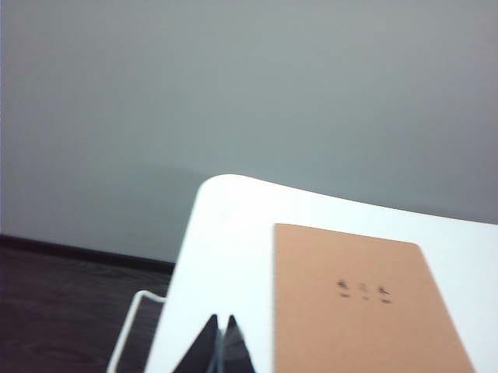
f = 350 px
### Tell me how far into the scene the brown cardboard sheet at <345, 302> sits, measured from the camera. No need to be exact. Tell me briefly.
Somewhere near 344 mm.

